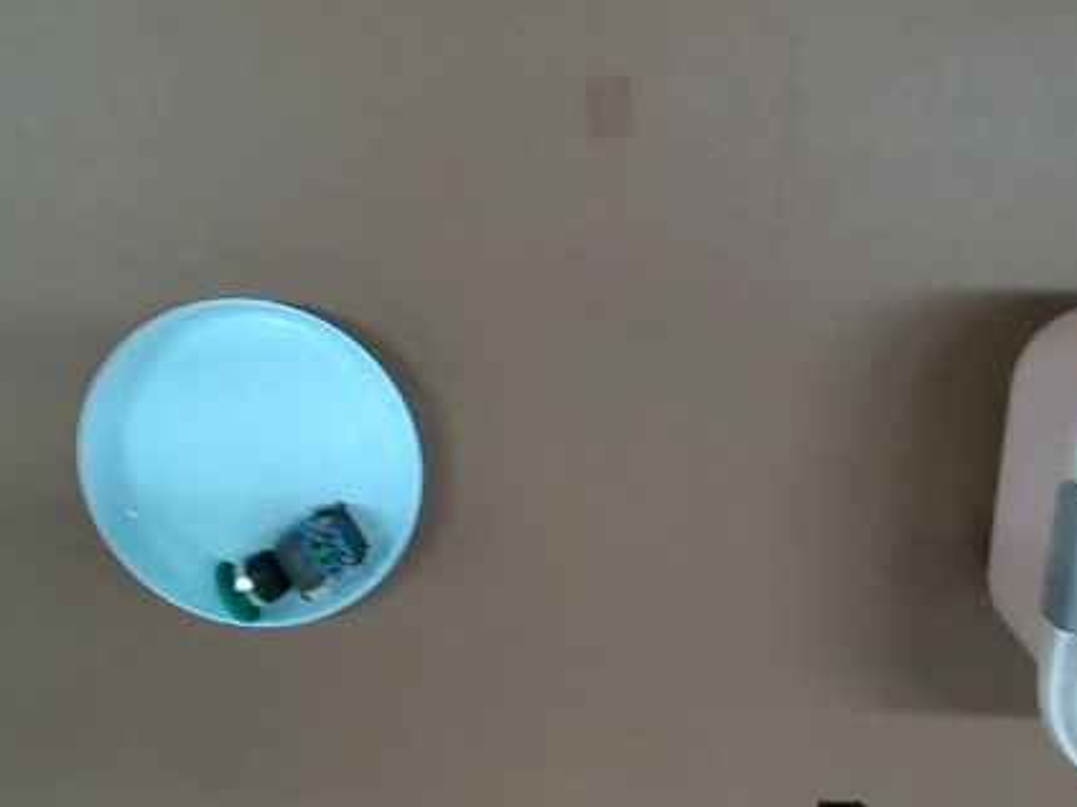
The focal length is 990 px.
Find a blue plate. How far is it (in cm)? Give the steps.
Pixel: (238, 416)
Edge pixels: (77, 463), (421, 463)
Size in the image = 421 - 77 = 344 px
Real size ≈ 18.7 cm
Distance = focal length · real size / size in the image = 990 · 18.7 / 344 = 53.8 cm
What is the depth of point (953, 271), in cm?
53.6
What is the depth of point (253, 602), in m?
0.546
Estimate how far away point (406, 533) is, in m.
0.546
